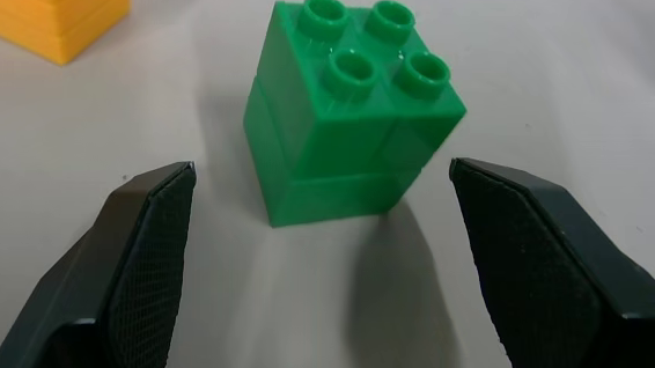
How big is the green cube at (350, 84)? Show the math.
Actual size ≈ 4.8 cm
Opposite edges: (340, 3), (367, 214)
Size in the image = √((367 - 340)² + (214 - 3)²) = 213 px
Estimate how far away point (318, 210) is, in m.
0.100
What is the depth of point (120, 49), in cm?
12.6
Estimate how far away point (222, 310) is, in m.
0.087
